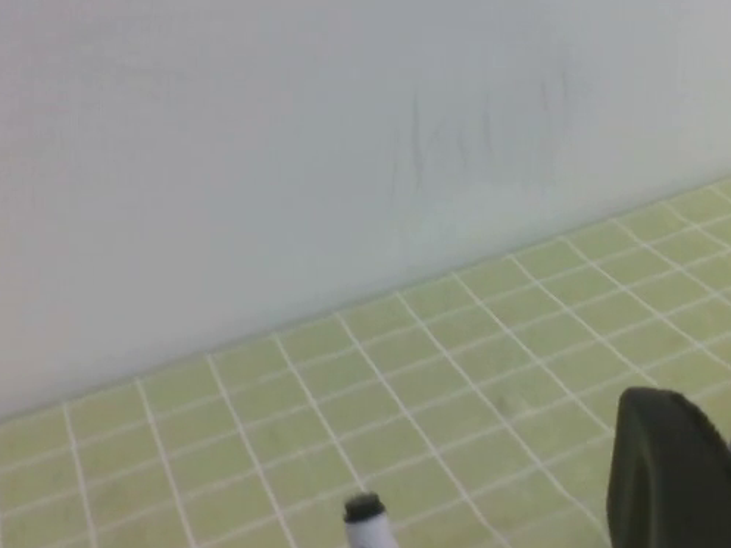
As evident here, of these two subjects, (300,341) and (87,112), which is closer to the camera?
(87,112)

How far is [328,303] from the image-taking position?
2.181 feet

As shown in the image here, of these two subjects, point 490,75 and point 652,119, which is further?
point 652,119

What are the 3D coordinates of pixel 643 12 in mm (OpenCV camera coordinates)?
(202, -191, 645)

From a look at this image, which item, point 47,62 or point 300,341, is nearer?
point 47,62

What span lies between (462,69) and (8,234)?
312mm

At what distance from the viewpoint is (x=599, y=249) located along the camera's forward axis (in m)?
0.683

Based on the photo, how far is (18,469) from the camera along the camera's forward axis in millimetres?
556

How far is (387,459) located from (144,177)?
230mm

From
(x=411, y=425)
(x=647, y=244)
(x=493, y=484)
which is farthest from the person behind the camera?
(x=647, y=244)

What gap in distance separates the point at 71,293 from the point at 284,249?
0.470ft

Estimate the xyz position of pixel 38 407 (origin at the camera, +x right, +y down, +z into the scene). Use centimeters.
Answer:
(-21.8, 8.9, 60.6)

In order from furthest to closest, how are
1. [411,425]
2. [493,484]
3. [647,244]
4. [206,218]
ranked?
[647,244]
[206,218]
[411,425]
[493,484]

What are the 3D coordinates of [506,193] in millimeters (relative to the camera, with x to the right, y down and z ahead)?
(108, -62, 680)

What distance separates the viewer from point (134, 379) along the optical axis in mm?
618

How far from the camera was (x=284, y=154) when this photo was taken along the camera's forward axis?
0.591 meters

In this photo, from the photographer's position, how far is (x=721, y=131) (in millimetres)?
735

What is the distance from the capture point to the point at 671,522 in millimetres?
78

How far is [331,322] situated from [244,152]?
14.4 cm

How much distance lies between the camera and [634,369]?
1.848 ft

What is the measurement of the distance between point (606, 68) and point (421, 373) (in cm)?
27.0

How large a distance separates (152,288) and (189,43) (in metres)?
0.168

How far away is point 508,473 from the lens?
1.654 ft
